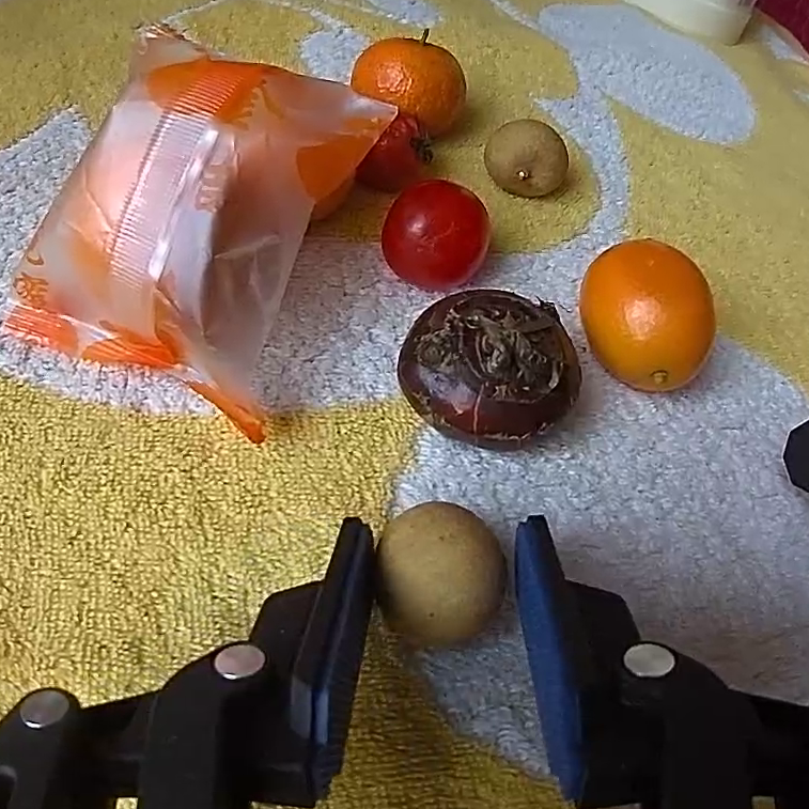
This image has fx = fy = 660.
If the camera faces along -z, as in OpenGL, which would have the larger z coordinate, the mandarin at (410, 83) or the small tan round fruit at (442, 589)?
The small tan round fruit

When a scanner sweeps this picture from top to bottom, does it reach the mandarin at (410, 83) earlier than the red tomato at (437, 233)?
Yes

